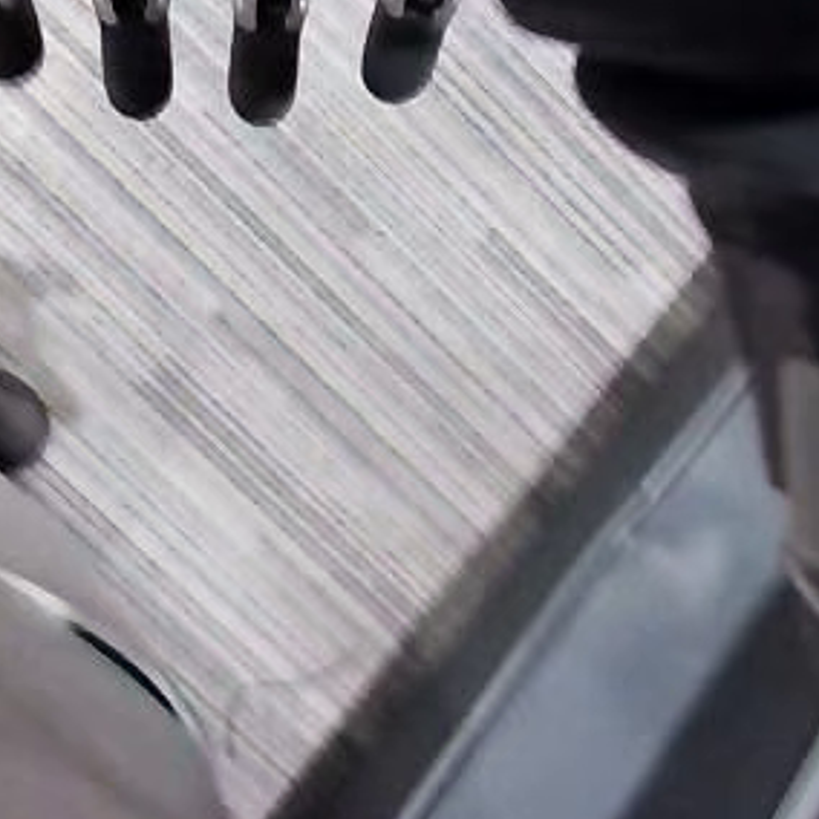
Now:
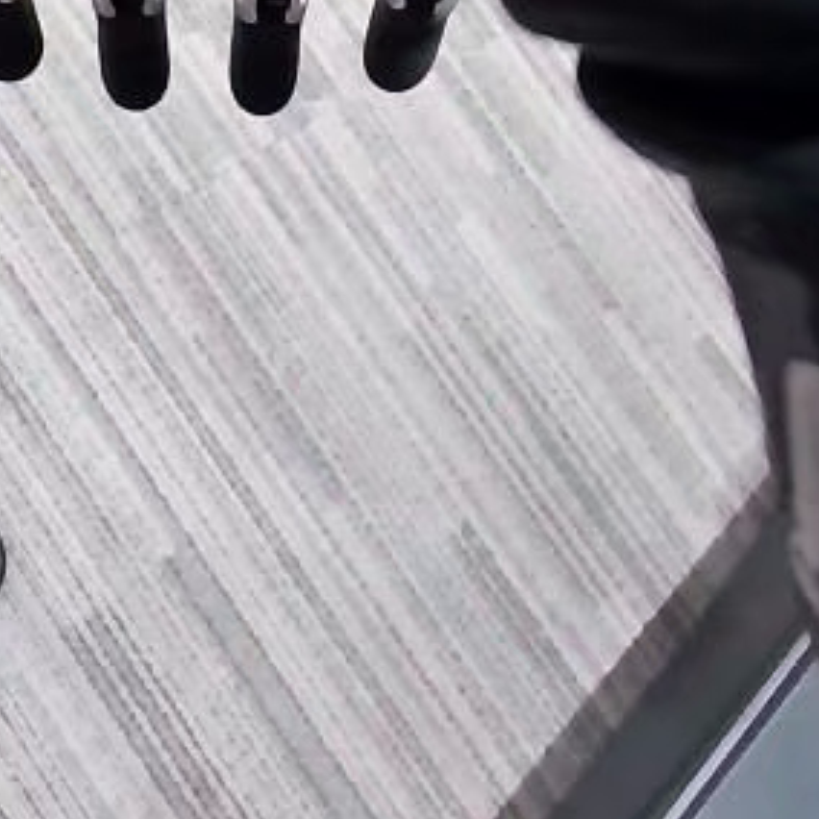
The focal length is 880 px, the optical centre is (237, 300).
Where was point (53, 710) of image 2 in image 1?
[146, 451]
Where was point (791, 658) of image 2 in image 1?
hidden
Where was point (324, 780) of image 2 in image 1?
[388, 467]
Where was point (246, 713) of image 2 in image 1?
[311, 426]
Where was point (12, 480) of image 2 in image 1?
[65, 272]
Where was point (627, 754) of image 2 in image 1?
[657, 401]
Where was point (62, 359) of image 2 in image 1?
[83, 156]
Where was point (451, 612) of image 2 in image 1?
[484, 312]
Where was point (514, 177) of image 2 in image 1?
out of view
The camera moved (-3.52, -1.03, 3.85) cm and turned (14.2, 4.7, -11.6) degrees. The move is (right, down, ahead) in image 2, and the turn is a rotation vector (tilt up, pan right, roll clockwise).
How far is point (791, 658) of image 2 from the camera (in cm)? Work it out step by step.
Match in image 1: hidden, so can't triangulate
Depth ≈ 48.9 cm
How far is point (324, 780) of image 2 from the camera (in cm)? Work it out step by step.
Match in image 1: (388, 467)
Lens distortion: small
Without the rotation = (388, 467) rotated by (-14.2, -4.7, 11.6) degrees = (262, 728)
Disparity in x = 262 − 324 = -62 px
Pixels from centre = 262 − 237 = 25 px
Depth = (focal length × move right − pixels from centre × move ahead) / disparity = (880 × (-3.52) − 25 × 3.85) / (-62) = (-3097.6 − 96.25) / (-62) = -3193.85 / (-62) = 51.5 cm
